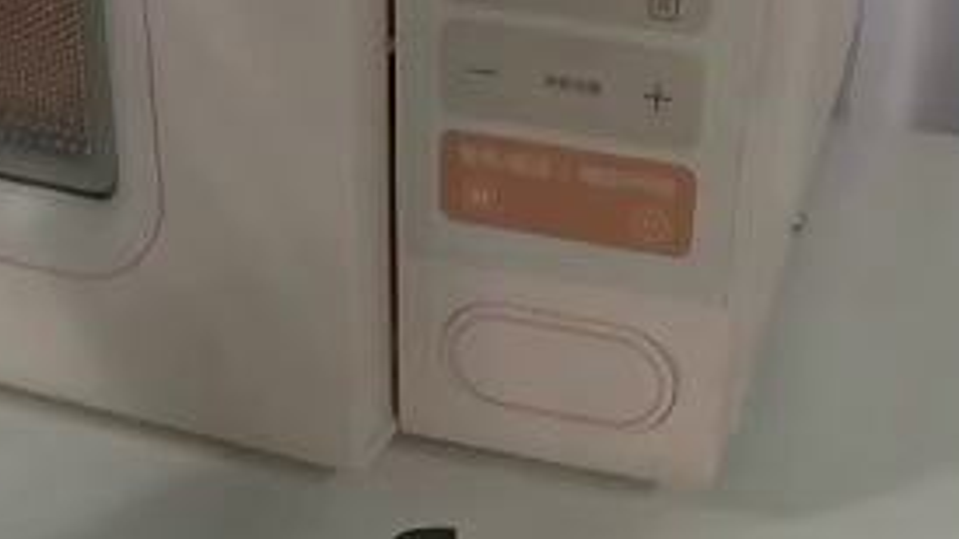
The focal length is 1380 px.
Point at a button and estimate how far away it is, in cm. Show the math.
Location: (519, 358)
Opposite edges: (441, 343), (678, 390)
Apparent size = sqrt((678 - 441)**2 + (390 - 343)**2) = 242 px
True size ~ 5.8 cm
Depth = focal length * true size / apparent size = 1380 * 5.8 / 242 = 33.1 cm
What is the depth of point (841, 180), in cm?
51.7
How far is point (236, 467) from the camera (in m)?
0.35
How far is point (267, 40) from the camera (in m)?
0.31
